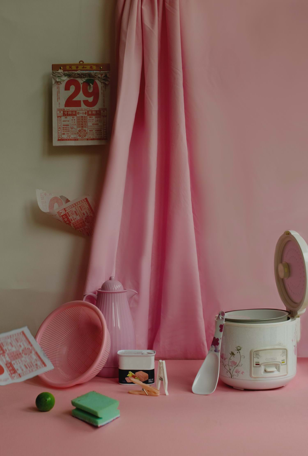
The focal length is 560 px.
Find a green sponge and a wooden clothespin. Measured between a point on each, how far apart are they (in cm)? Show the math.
Green sponge: at (95, 408), depth ≈ 133.1 cm
Wooden clothespin: at (162, 376), depth ≈ 151.9 cm
Gap in the image plane ≈ 16.2 cm
Depth gap = 151.9 - 133.1 = 18.8 cm
Total distance = √(gap in the image plane² + depth gap²) = √(16.2² + 18.8²) = 24.8 cm
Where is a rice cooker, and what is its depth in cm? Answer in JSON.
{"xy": [268, 328], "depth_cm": 149.8}
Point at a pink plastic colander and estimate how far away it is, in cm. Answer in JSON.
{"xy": [73, 344], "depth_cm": 163.7}
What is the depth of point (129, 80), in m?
1.81
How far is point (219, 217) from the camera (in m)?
1.86
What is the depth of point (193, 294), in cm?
178.2
